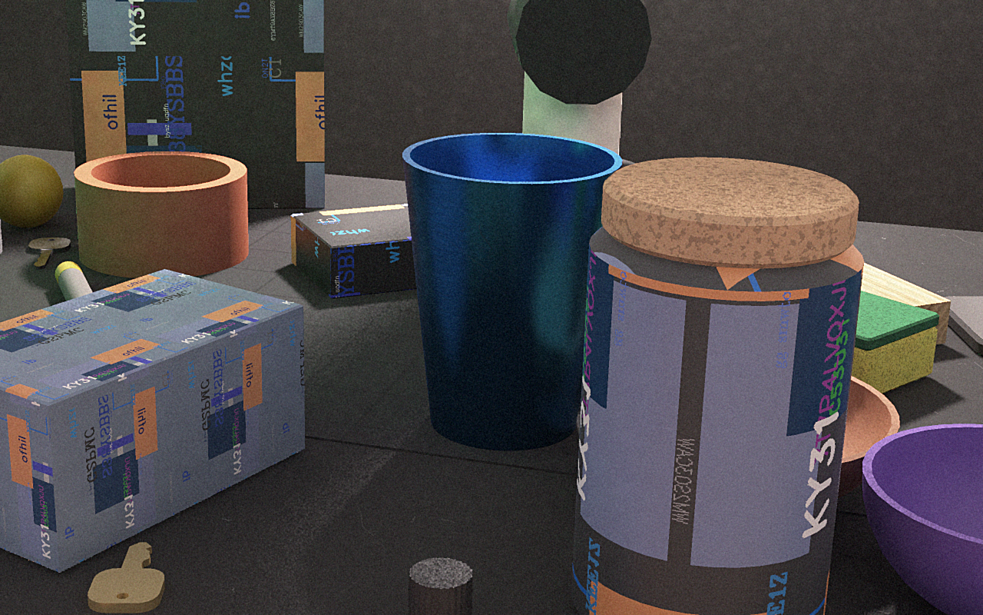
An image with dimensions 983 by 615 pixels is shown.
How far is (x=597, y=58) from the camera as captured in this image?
2.867 ft

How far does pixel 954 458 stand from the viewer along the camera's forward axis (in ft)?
1.812

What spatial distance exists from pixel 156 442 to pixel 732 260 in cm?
22.7

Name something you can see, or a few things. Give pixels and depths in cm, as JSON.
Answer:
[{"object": "box", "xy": [140, 409], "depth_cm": 53.3}, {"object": "ball", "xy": [28, 191], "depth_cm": 88.7}]

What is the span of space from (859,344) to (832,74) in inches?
22.66

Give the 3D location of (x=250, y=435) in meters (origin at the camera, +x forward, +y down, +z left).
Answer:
(0.587, 0.049, 0.092)

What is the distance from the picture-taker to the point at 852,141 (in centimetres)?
121.7

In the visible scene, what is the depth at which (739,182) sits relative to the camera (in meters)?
0.463

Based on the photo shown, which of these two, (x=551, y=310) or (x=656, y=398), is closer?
(x=656, y=398)

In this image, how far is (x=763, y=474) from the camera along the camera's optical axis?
0.446 metres

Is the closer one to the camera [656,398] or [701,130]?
[656,398]

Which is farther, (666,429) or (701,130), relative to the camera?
(701,130)

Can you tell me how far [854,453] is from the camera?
596mm

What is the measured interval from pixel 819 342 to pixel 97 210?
49.0cm

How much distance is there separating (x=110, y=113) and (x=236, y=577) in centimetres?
48.5

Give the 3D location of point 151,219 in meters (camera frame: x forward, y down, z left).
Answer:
(0.812, -0.047, 0.180)

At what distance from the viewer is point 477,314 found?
59.9 centimetres

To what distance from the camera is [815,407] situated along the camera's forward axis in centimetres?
44.6
